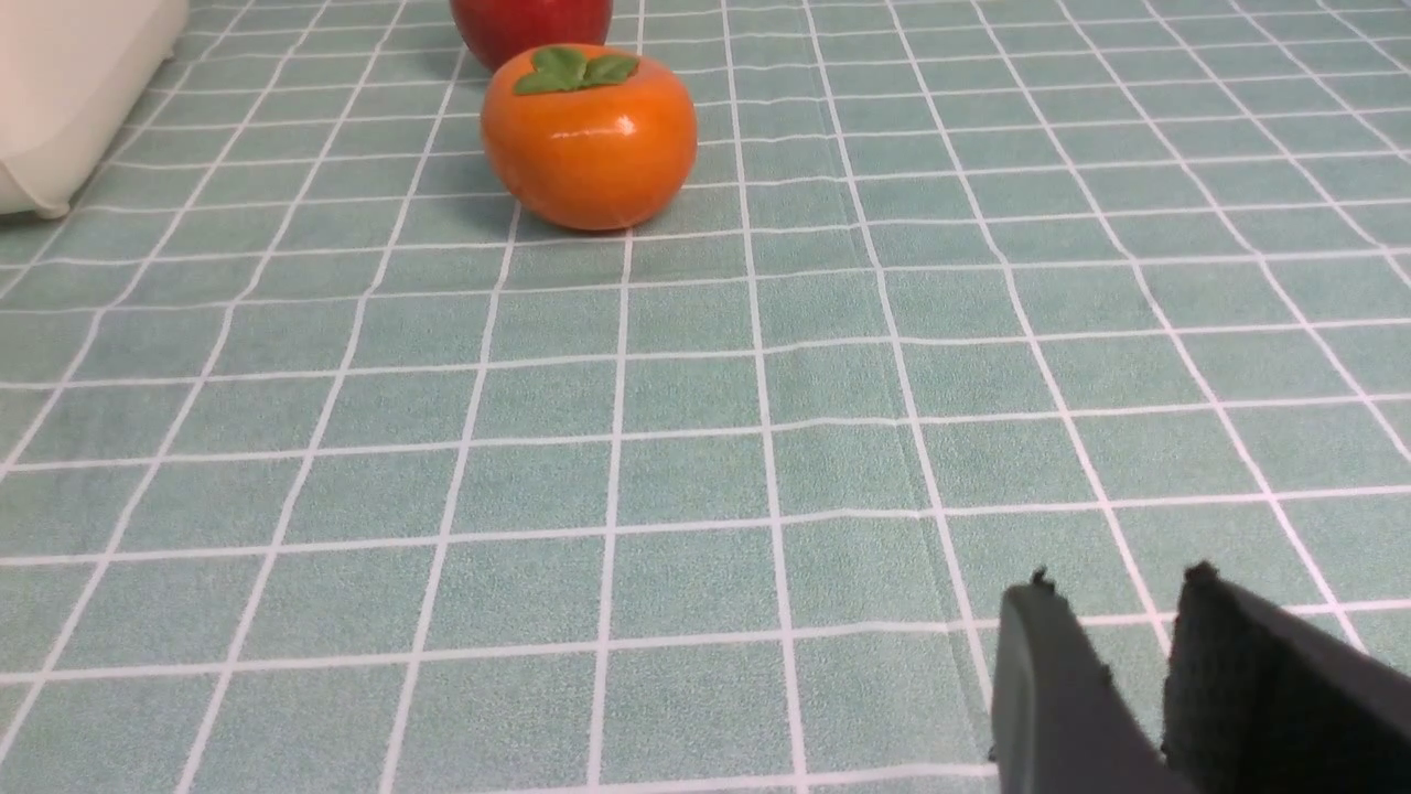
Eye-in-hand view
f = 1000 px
1. What gripper opening do I need for the persimmon at (590, 139)?
A: 89 mm B: 31 mm C: 62 mm D: 44 mm
A
2. Find the distance between the persimmon at (590, 139) and the camera.
A: 1428 mm B: 751 mm C: 208 mm D: 395 mm
D
